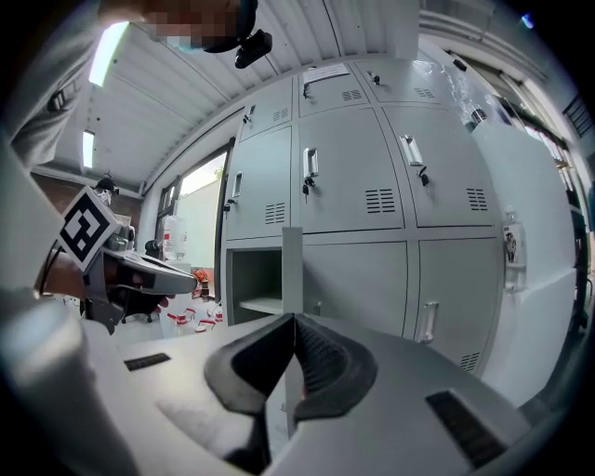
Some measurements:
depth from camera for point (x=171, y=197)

Around 230 centimetres.

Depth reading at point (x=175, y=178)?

Close to 223 centimetres.

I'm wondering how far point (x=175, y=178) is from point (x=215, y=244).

It's about 227 centimetres.

